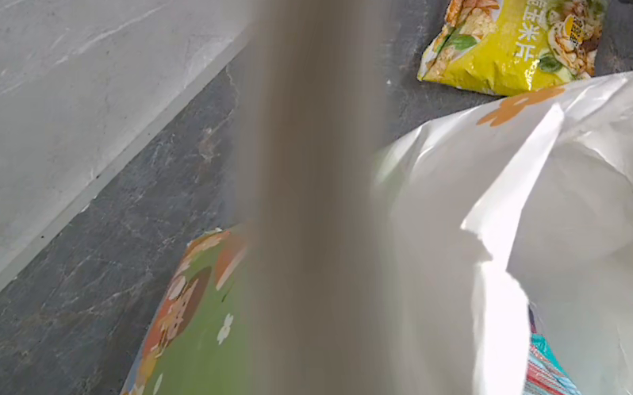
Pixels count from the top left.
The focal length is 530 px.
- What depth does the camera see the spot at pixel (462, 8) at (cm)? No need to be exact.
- Roughly 45cm.
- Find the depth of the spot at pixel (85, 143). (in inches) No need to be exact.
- Depth: 21in.
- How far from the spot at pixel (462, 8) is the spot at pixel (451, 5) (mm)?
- Close to 15mm.
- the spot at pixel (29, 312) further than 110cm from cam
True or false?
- False
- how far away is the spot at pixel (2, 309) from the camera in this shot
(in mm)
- Roughly 480mm from the viewpoint.
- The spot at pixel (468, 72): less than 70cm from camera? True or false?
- True
